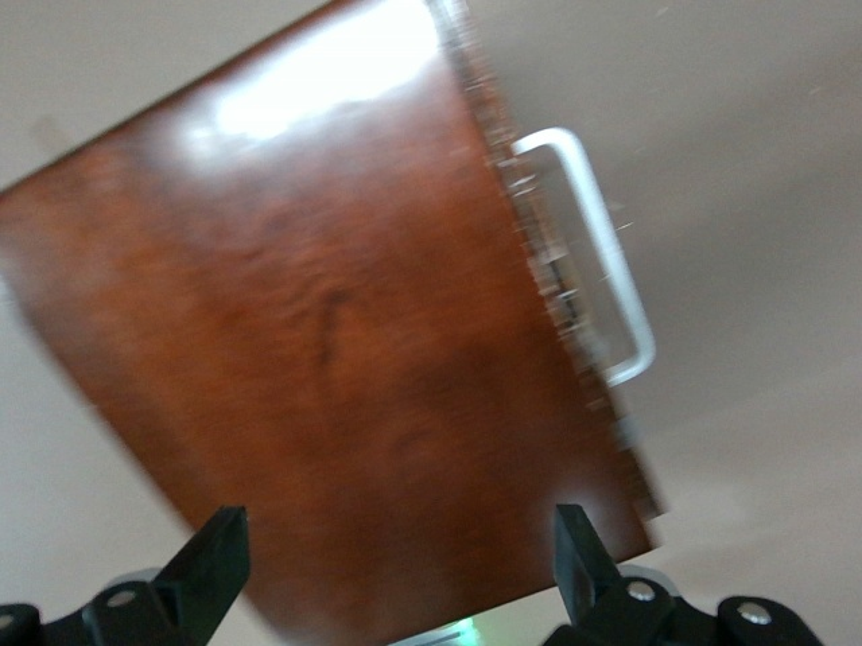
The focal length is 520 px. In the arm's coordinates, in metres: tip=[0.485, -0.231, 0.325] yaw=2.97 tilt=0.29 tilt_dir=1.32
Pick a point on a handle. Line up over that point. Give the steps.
Handle: at (602, 225)
Going straight down, the gripper lands at: (419, 366)
Error right in the image ≈ 0.151 m
Error up in the image ≈ 0.033 m
Image right, in the arm's axes = (cos(yaw), sin(yaw)) = (cos(2.97), sin(2.97)) = (-0.985, 0.171)
Image up, in the arm's axes = (-sin(yaw), cos(yaw)) = (-0.171, -0.985)
Move = error right × image right + error up × image up = 0.151 × (-0.985, 0.171) + 0.033 × (-0.171, -0.985) = (-0.154, -0.007) m
Goal = tip + move = (0.485, -0.231) + (-0.154, -0.007) = (0.331, -0.238) m
Length of the move = √((-0.154)² + (-0.007)²) = 0.154 m
Lined up to begin with (within 0.02 m)? 0.154 ≥ 0.02, so no
